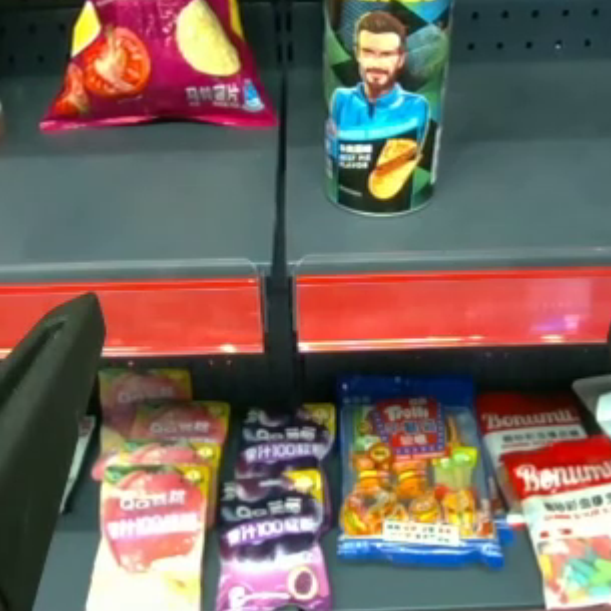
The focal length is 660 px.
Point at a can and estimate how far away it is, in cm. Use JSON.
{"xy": [385, 11], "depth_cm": 30.8}
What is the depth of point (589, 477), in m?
0.682
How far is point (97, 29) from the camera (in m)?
0.442
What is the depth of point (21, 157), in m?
0.454
